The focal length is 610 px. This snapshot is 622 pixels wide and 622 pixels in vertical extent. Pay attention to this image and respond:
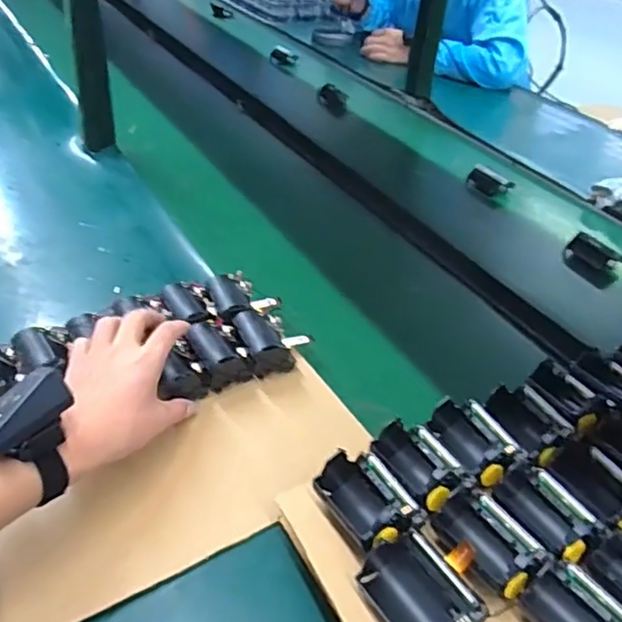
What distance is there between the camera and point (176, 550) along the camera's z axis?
48.1cm

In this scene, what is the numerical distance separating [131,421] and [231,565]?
0.14m

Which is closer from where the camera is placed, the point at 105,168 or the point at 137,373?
the point at 137,373

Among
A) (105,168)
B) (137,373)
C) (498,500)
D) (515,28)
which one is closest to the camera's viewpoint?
(498,500)

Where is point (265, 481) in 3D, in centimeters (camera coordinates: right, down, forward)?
(-4.0, 14.8, 52.8)

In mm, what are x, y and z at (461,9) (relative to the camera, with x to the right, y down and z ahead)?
(350, -701, 1418)

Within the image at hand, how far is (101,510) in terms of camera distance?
1.635 ft

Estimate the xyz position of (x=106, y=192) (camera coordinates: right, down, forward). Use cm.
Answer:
(-29.4, -17.0, 87.5)

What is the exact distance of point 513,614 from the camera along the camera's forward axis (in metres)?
0.40

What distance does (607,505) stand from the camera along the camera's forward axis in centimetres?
45.7

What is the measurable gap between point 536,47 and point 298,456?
148.2 cm

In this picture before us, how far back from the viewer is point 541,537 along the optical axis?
420 mm

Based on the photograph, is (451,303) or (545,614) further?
(451,303)

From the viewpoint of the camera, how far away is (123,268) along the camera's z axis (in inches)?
30.05

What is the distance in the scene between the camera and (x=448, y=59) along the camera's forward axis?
1437mm

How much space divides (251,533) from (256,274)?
1.108 feet

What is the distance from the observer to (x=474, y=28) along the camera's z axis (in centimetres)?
141.7

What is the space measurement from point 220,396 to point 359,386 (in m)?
0.15

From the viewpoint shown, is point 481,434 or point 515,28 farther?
point 515,28

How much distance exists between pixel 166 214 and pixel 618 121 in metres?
1.41

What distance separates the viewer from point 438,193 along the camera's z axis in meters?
1.21

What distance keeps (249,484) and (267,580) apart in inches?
3.38

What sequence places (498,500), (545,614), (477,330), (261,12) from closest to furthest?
(545,614), (498,500), (477,330), (261,12)
